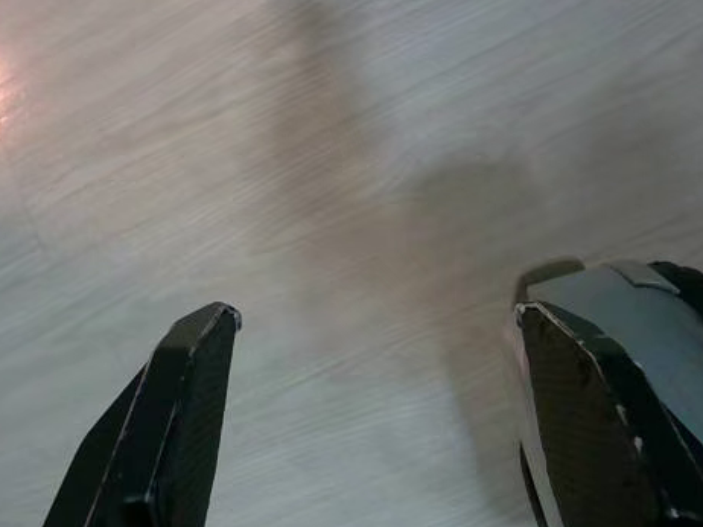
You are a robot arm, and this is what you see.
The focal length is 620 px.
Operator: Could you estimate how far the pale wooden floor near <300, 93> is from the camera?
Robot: Approx. 0.42 m.
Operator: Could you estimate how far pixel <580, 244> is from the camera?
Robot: Approx. 0.40 m.
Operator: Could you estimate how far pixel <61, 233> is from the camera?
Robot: Approx. 0.46 m.
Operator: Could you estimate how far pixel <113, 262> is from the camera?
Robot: Approx. 0.45 m.
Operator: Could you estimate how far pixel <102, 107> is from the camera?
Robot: Approx. 0.44 m.
